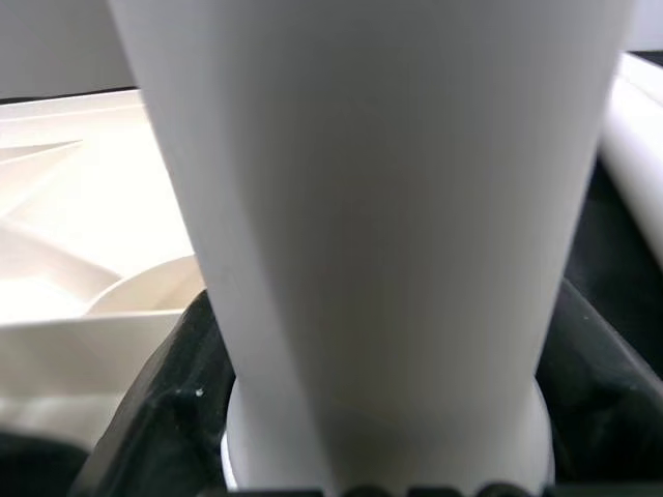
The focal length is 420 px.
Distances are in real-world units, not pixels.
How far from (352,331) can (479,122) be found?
3.3 cm

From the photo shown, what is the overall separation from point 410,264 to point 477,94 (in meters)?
0.02

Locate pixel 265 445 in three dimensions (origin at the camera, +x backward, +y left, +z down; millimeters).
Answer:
(-63, 10, 31)

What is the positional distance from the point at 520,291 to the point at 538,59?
3.2cm

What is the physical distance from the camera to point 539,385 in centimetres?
6.6

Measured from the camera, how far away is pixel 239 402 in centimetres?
6.4

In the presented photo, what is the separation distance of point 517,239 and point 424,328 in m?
0.02

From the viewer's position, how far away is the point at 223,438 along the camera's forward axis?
2.50 inches

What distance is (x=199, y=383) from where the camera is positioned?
0.199 ft

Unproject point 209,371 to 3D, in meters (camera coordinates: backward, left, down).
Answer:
(-0.063, 0.018, 0.019)

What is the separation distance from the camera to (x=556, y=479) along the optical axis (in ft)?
0.20

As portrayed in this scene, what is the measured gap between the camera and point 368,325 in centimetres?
6.1

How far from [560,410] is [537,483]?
0.036ft

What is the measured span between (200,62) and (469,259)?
1.62 inches

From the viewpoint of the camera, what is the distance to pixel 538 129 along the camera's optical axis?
49 millimetres

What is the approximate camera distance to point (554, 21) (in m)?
0.04

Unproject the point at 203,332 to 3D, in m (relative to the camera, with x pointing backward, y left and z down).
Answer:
(-0.066, 0.020, 0.014)

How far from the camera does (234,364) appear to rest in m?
0.06
